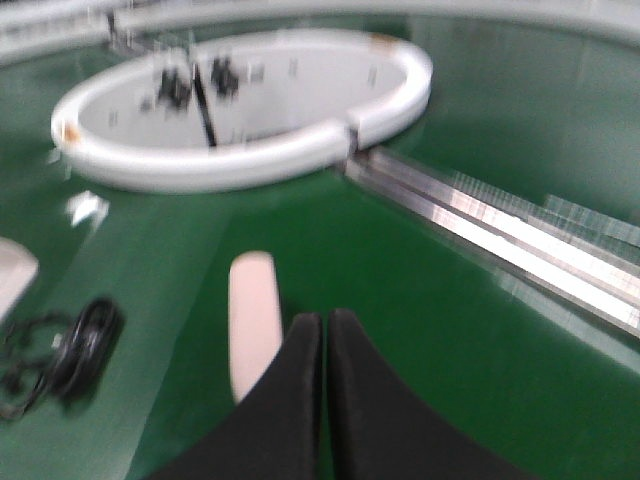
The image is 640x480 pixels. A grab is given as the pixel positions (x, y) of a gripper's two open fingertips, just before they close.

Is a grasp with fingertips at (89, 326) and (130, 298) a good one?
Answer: No

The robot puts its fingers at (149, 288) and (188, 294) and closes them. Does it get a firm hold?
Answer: No

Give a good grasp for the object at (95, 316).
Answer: [[43, 353], [118, 365]]

